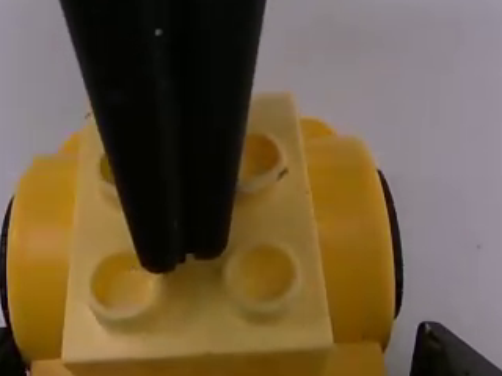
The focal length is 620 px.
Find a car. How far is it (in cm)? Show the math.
Pixel: (358, 248)
Endpoints: (3, 299), (399, 299)
Size in pixels = 399 - 3 = 396 px
True size: about 5.5 cm
Distance = focal length * true size / size in pixels = 620 * 5.5 / 396 = 8.6 cm
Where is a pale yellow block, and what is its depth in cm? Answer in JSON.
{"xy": [192, 375], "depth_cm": 7.3}
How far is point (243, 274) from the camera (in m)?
0.07
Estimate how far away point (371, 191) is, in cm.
8.8
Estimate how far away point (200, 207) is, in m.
0.07
